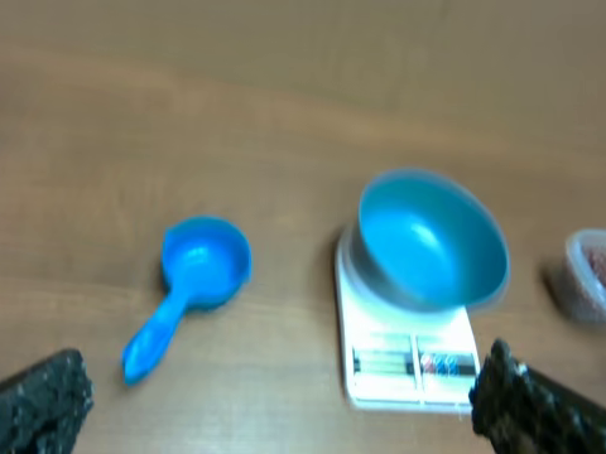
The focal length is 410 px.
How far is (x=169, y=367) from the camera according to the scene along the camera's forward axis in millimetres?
376

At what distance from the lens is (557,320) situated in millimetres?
548

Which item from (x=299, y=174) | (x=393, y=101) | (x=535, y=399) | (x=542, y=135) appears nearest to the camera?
(x=535, y=399)

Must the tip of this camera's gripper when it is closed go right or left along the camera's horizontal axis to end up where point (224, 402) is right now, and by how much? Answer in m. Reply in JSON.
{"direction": "left", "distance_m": 0.069}

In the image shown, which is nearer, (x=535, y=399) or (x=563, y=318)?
(x=535, y=399)

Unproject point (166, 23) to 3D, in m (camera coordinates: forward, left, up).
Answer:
(0.567, 0.192, 0.286)

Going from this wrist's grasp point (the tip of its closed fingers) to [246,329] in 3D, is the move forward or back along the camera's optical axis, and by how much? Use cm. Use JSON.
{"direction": "forward", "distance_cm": 32.4}

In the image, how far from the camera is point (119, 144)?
20.33 inches

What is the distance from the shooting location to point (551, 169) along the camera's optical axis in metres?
0.771

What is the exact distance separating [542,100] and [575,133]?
0.129 metres

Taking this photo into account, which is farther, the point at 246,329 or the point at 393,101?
the point at 393,101

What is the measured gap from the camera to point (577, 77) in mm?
693

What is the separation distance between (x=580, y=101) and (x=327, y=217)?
53.7 centimetres

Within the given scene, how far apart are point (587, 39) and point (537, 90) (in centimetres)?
9.5

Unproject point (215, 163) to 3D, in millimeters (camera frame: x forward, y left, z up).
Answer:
(543, 117, 85)

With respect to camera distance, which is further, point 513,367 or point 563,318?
point 563,318

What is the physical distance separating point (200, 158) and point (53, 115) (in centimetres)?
19.3

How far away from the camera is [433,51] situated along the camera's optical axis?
634 millimetres

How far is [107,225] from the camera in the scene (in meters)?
0.443

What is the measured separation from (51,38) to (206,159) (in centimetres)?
29.3

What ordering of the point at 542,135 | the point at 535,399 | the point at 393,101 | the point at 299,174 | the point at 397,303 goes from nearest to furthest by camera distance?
the point at 535,399, the point at 397,303, the point at 299,174, the point at 393,101, the point at 542,135

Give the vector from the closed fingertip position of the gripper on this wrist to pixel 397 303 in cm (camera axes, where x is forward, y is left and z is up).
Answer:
(31.2, -9.6, -4.1)

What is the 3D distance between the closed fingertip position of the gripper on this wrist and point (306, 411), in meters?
0.325

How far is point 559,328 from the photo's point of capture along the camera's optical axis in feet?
1.779

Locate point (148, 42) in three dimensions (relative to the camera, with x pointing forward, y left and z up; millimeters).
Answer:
(586, 225, 268)

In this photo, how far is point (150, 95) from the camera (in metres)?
0.588

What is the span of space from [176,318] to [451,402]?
28.8 cm
